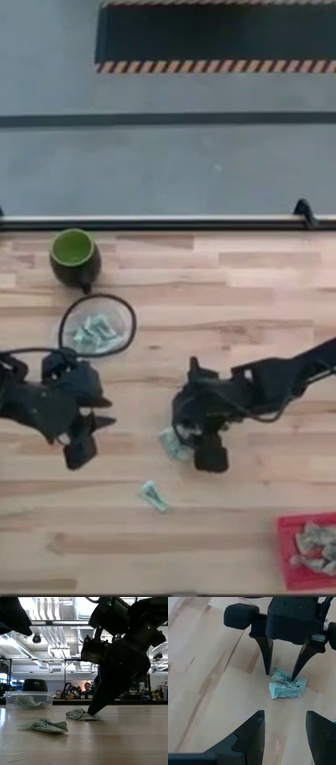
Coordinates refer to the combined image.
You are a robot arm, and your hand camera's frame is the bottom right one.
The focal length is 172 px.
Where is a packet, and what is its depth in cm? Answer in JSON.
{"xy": [286, 687], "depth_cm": 28.4}
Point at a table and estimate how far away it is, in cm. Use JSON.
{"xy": [284, 723], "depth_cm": 27.1}
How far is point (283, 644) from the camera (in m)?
0.330
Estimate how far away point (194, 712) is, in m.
0.253
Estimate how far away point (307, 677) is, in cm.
31.1
